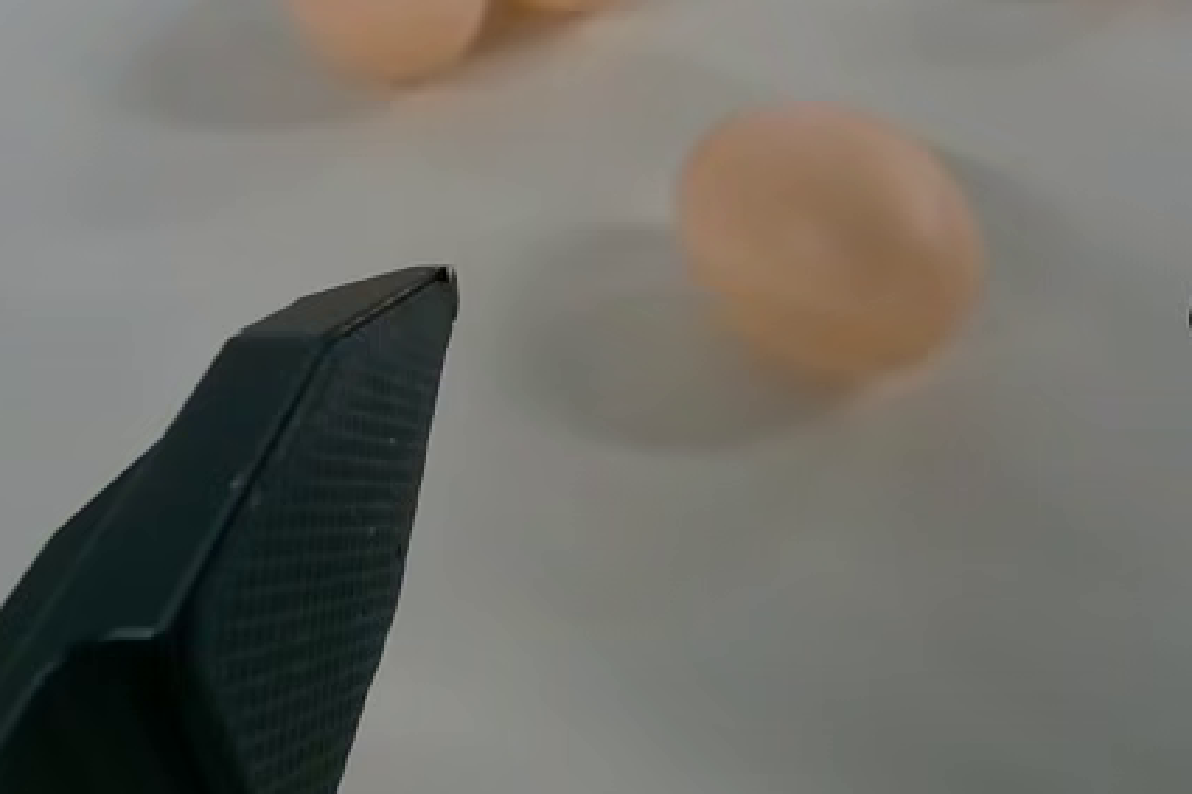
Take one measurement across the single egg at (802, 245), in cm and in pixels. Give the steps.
Physical span ~ 4.3 cm
Edges: (682, 245), (983, 245)
Span in pixels = 983 - 682 = 301 px
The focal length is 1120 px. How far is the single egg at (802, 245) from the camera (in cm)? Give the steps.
Depth = focal length * physical span / span in pixels = 1120 * 4.3 / 301 = 16.0 cm
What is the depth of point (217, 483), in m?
0.063
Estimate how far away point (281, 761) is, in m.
0.067
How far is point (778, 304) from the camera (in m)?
0.152
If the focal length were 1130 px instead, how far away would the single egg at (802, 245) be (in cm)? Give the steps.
Depth = focal length * physical span / span in pixels = 1130 * 4.3 / 301 = 16.1 cm
